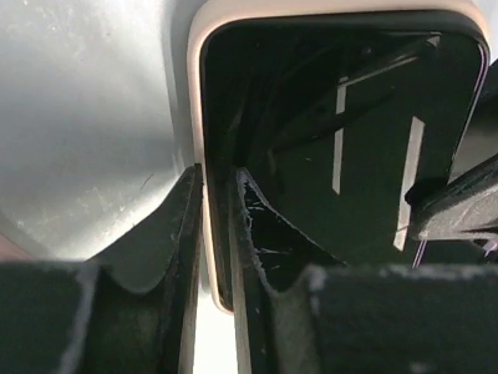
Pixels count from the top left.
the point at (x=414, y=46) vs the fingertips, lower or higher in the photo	Higher.
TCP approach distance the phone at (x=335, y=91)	0.3 inches.
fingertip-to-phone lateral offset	Right: 1.3 inches.
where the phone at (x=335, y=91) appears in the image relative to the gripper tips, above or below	Above.
